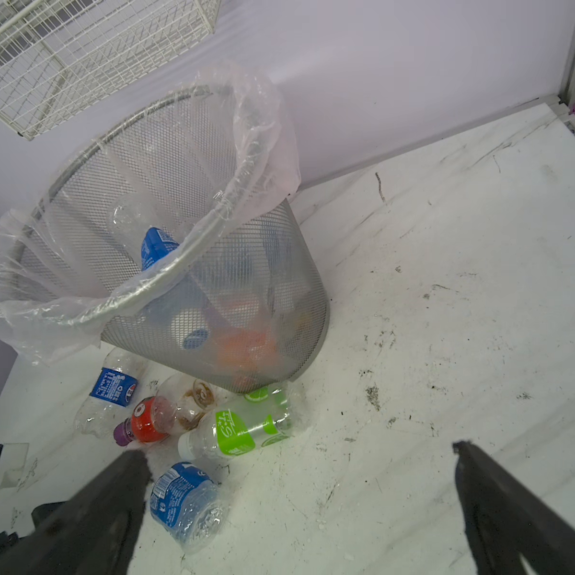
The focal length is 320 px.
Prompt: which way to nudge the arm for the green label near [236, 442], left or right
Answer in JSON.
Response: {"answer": "left"}

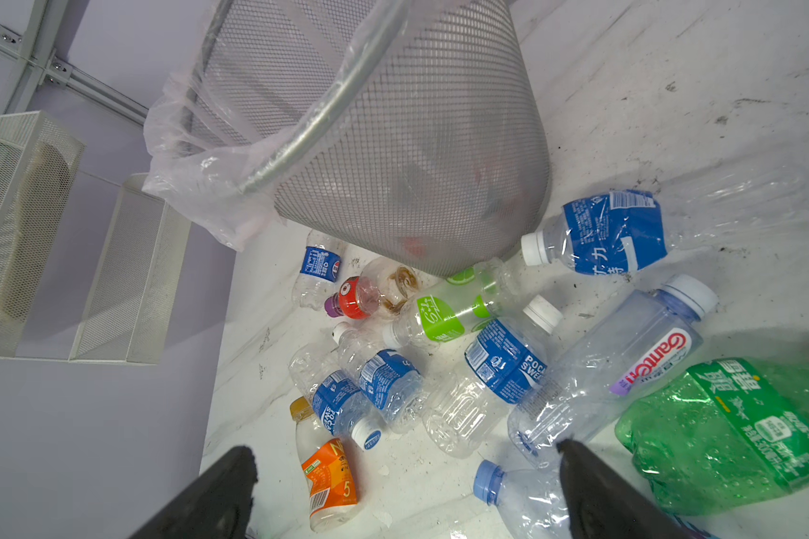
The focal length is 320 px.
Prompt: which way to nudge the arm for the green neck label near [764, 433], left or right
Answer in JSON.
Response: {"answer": "right"}

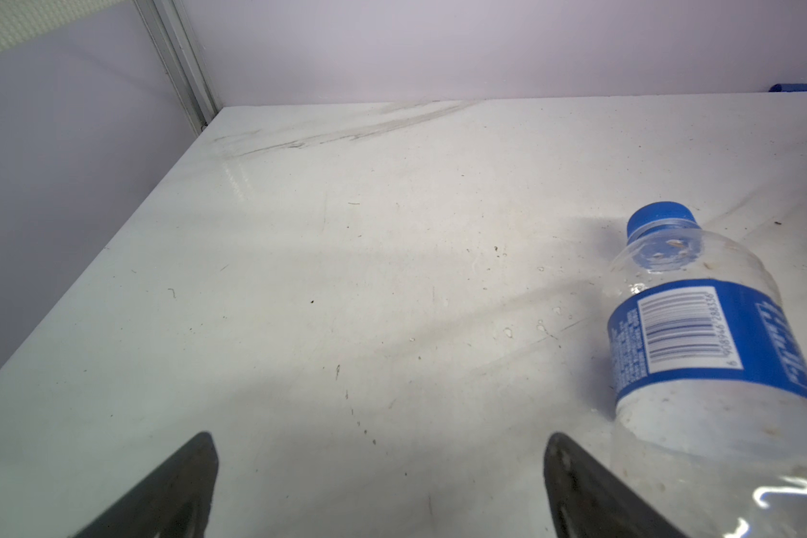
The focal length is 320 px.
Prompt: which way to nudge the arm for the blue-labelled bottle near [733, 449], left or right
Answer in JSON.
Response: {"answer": "right"}

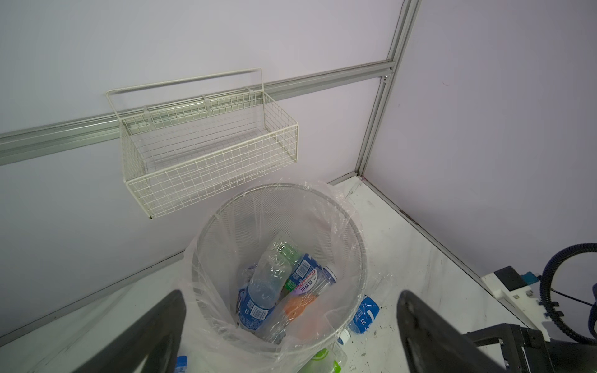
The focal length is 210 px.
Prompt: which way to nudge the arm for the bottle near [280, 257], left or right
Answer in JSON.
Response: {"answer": "left"}

